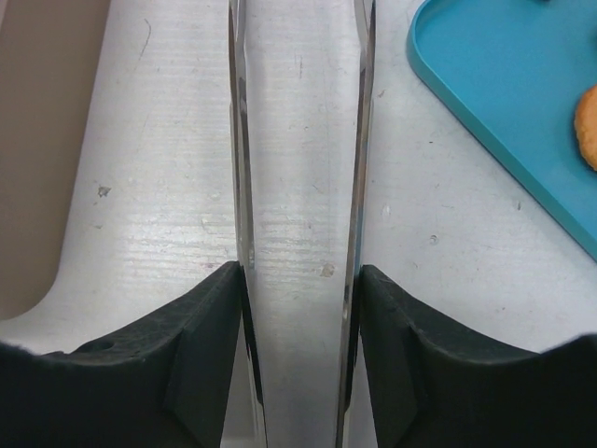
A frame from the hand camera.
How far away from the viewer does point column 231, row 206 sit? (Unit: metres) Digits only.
0.161
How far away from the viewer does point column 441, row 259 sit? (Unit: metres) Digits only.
0.156
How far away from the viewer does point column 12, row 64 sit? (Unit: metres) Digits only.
0.126
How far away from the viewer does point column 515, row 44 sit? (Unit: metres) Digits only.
0.172
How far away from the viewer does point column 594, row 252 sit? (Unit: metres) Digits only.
0.152
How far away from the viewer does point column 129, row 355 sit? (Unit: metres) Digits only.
0.067
